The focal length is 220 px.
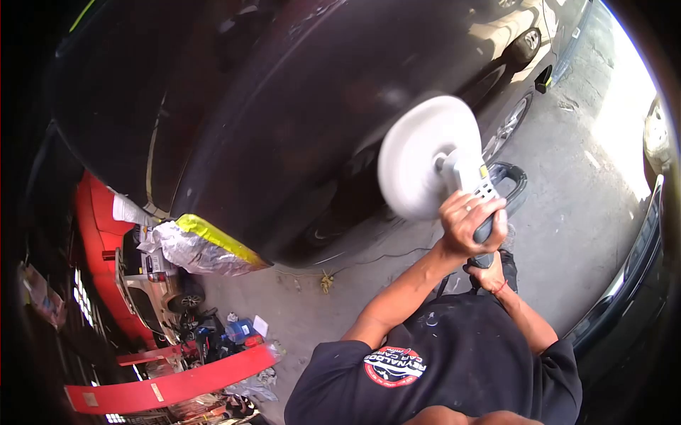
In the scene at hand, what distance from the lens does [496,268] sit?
0.379 m

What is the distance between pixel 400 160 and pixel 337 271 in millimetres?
1443

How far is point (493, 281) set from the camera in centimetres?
37.3

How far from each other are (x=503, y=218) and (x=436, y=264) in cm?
13.1

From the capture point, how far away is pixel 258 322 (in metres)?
2.549

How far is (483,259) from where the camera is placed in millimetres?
374

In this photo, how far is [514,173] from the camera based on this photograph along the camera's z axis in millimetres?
286

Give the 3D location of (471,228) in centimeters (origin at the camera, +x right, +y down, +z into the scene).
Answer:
(15.6, 1.4, 23.9)

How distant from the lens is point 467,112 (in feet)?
1.052

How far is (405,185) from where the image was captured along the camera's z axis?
1.153ft

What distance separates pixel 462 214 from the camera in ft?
0.846

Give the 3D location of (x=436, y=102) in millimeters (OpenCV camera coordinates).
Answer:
(143, -182, 290)

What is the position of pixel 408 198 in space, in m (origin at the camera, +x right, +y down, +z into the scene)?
(0.109, -0.033, 0.367)

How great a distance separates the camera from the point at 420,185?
0.355 meters

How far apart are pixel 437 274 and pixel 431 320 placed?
0.109m
